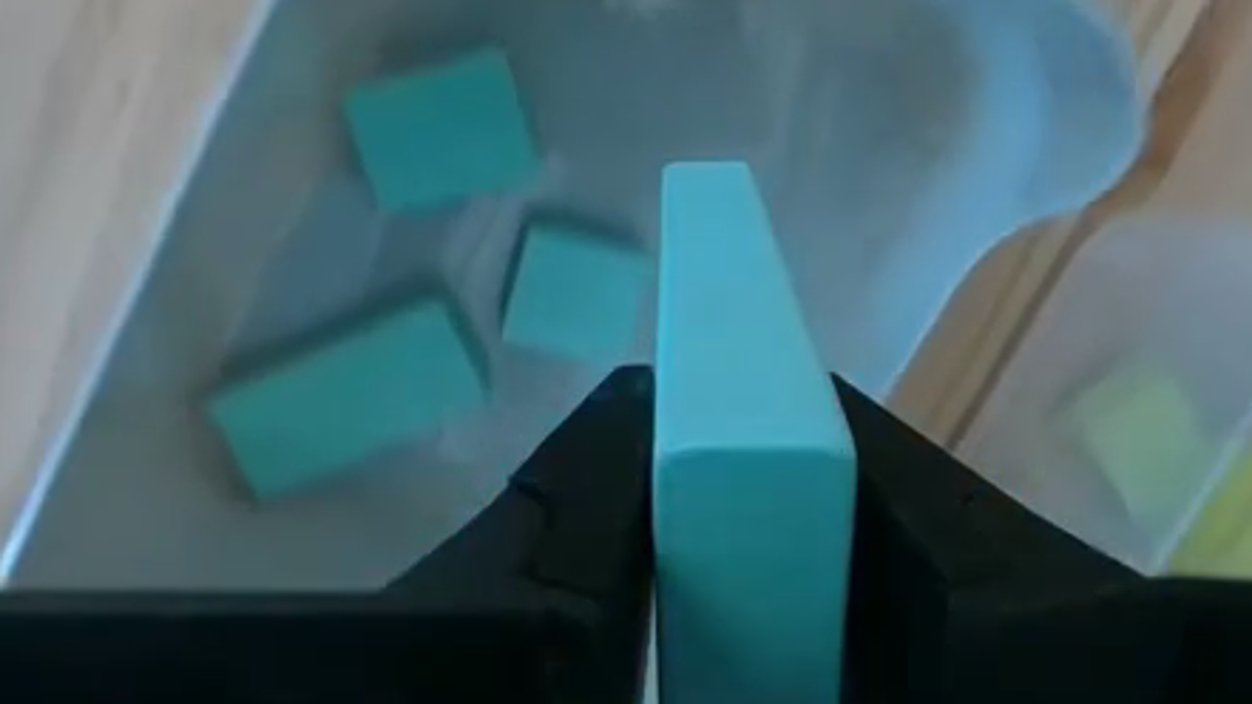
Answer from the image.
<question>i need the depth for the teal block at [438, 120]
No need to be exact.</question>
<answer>Somewhere near 0.20 m.</answer>
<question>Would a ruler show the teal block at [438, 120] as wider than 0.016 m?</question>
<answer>Yes</answer>
